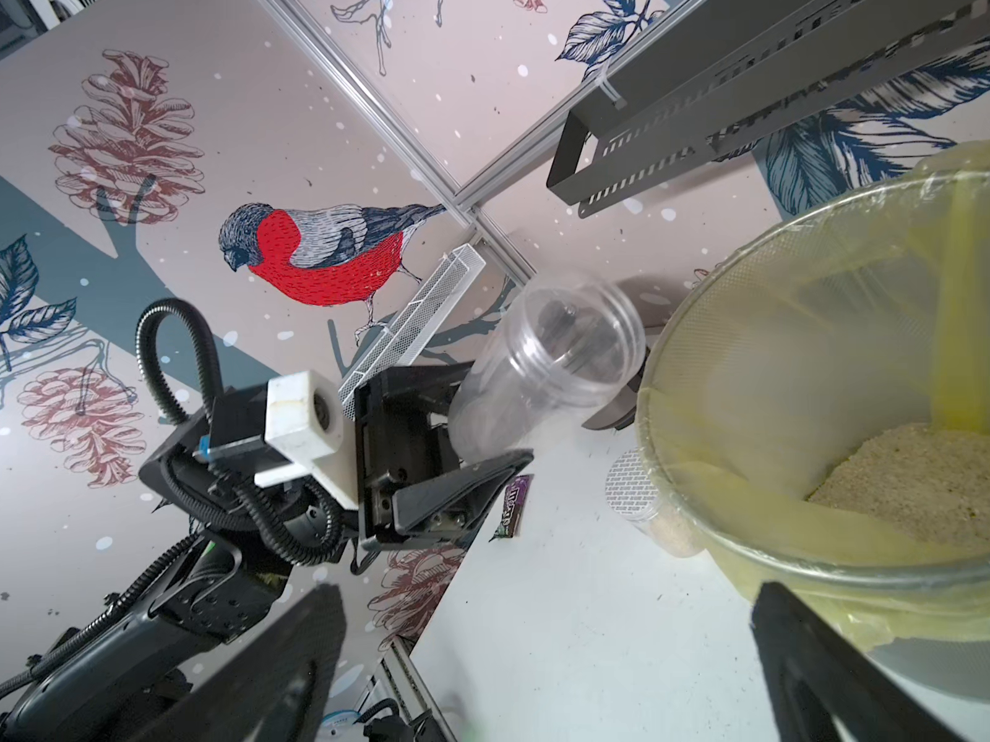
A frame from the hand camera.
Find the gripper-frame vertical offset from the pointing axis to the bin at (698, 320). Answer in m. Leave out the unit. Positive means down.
+0.040
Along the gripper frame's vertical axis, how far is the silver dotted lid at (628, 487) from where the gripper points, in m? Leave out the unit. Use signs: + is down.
+0.253
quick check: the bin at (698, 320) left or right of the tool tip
right
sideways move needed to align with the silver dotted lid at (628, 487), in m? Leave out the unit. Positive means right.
+0.093
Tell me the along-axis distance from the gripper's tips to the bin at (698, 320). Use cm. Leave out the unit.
27.8
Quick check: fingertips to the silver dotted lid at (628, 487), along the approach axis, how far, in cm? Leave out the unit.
32.1
